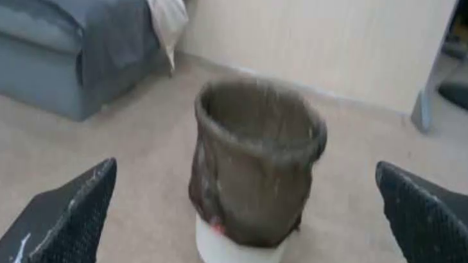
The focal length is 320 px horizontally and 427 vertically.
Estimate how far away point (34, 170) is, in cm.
74.9
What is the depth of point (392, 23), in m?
1.307
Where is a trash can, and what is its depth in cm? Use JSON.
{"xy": [235, 162], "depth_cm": 49.6}
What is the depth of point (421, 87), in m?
1.368
